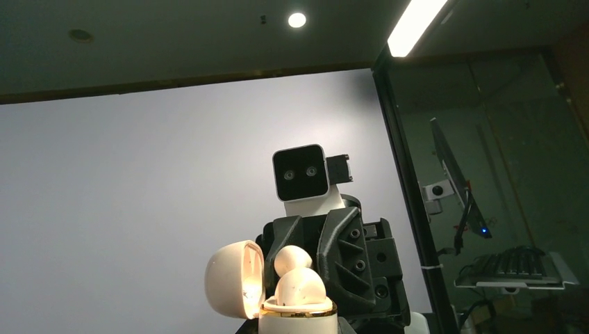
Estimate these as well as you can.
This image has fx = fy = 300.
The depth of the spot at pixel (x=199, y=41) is 2.26 m.
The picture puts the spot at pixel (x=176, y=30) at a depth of 2.10 m.
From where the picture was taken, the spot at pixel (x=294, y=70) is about 2.89 m away.
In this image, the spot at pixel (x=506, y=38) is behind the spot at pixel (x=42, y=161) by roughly 2.40 m.
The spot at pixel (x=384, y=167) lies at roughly 0.73 m from the camera.
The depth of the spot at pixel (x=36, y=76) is 2.20 m.
